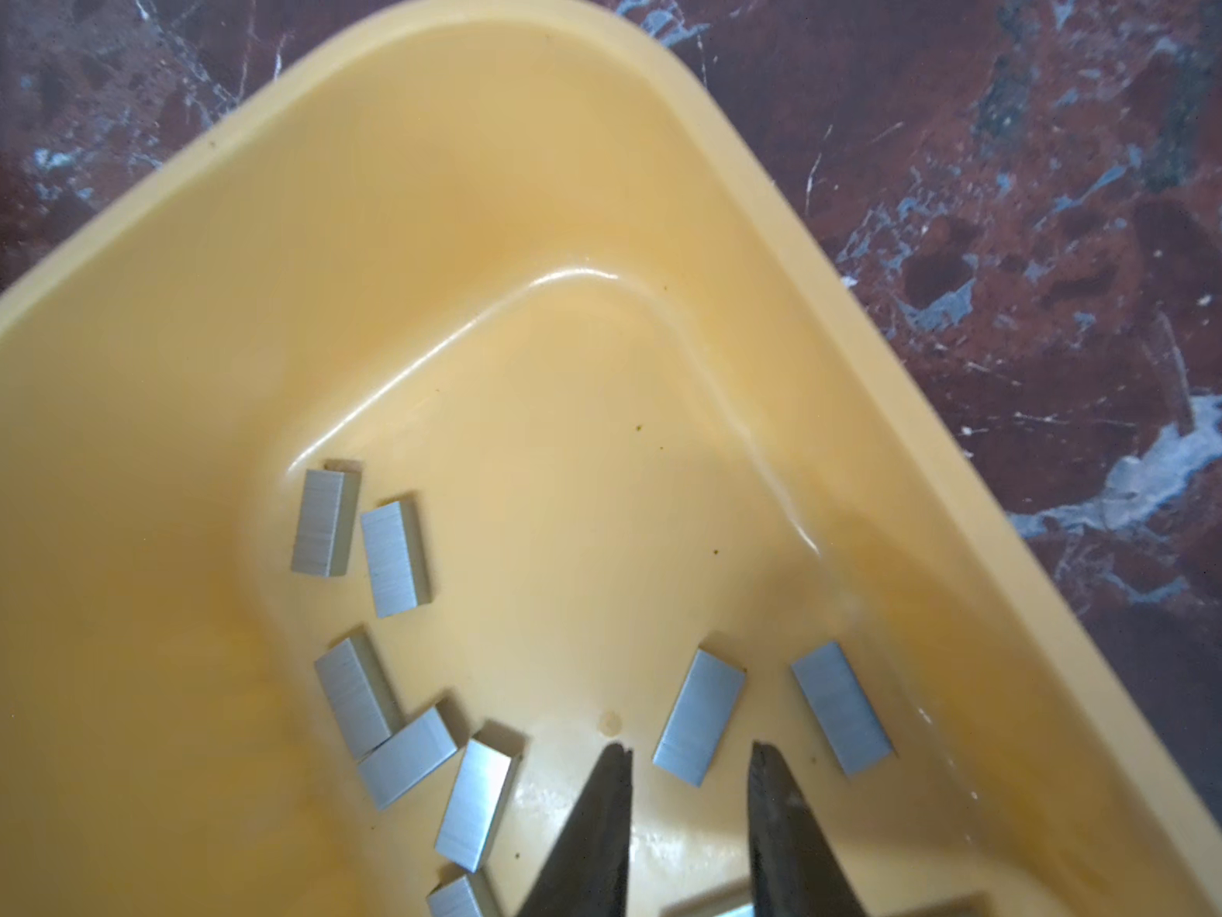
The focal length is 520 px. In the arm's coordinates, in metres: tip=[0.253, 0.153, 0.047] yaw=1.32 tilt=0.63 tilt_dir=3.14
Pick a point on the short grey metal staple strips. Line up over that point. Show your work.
Short grey metal staple strips: pixel (698, 718)
Spot straight below the gripper: (701, 713)
Error right in the picture ≈ -0.002 m
Error up in the picture ≈ -0.001 m
Picture right, in the arm's axes = (cos(yaw), sin(yaw)) = (cos(1.32), sin(1.32)) = (0.248, 0.969)
Picture up, in the arm's axes = (-sin(yaw), cos(yaw)) = (-0.969, 0.248)
Move = error right · picture right + error up · picture up = -0.002 · (0.248, 0.969) + (-0.001) · (-0.969, 0.248) = (0.000, -0.002) m
Target = tip + move = (0.253, 0.153) + (0.000, -0.002) = (0.253, 0.151) m
Length of the move = √(0.000² + (-0.002)²) = 0.002 m
Lined up to begin with (within 0.02 m)? 0.002 < 0.02, so yes
